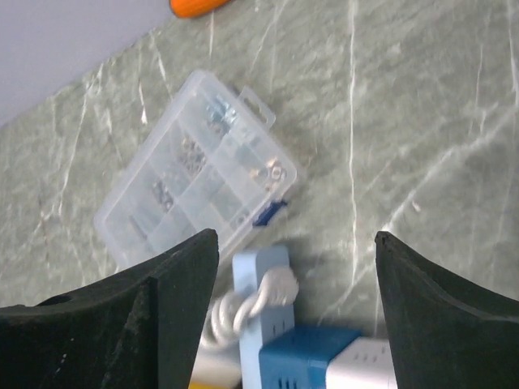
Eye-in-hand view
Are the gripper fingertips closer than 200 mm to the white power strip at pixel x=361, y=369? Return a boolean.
true
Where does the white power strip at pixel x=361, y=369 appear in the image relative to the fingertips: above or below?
below
